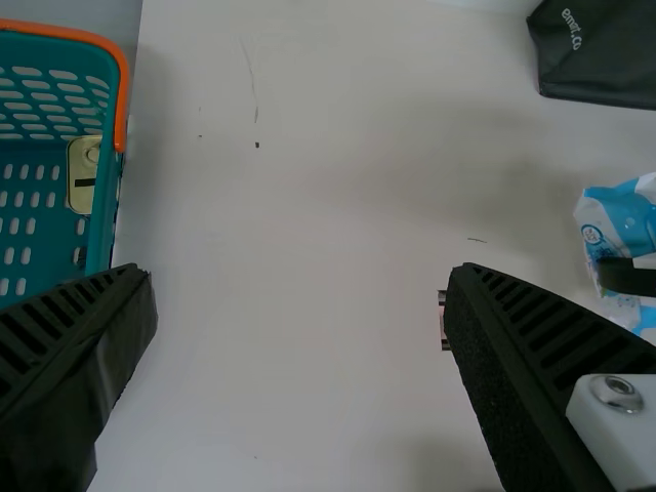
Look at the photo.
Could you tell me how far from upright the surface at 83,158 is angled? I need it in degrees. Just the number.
80
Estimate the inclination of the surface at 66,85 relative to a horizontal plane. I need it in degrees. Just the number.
82
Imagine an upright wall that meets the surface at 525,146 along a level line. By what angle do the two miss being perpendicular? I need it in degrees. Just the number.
0
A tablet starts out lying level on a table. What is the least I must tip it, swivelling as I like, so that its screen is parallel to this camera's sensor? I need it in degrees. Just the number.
17
